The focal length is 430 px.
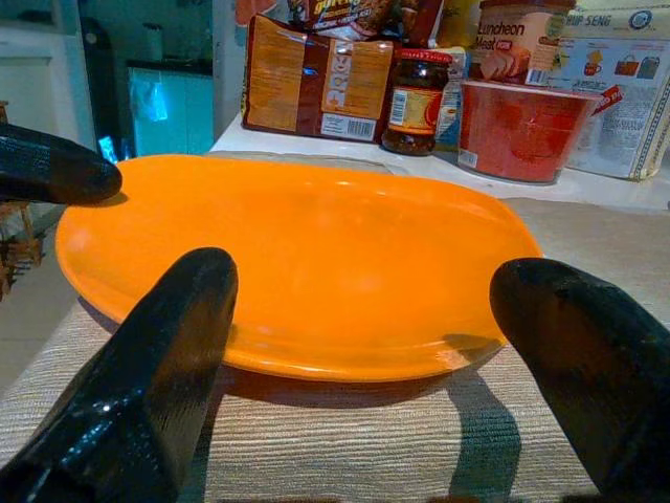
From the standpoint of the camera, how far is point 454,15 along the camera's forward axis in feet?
1.616

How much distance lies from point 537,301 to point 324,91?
43.5 centimetres

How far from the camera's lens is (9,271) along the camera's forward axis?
1311 mm

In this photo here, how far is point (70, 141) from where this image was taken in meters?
0.195

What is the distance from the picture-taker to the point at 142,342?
6.4 cm

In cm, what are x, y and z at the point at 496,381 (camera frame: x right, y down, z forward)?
(5.2, 4.4, 13.5)

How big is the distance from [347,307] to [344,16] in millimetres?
402

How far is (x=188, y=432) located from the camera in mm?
74

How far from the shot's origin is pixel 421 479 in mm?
109

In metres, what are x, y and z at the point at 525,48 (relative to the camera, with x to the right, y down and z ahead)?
(0.180, -0.186, 0.396)

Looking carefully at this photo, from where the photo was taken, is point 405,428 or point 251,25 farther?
point 251,25

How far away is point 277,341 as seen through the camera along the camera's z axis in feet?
0.398

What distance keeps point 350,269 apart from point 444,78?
0.335 m

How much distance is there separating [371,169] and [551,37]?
0.216 metres

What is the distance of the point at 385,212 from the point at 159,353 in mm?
202

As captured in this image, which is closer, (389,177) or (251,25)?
(389,177)

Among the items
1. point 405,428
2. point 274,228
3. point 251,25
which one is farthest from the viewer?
point 251,25

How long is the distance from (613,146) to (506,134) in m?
0.166

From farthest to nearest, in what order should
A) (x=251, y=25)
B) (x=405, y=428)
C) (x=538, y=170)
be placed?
(x=251, y=25)
(x=538, y=170)
(x=405, y=428)

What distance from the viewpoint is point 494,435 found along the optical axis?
11.8 cm

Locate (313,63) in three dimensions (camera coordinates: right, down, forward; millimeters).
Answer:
(-23, -201, 463)

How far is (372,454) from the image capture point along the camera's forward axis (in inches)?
4.41

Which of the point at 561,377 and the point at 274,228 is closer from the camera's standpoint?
the point at 561,377
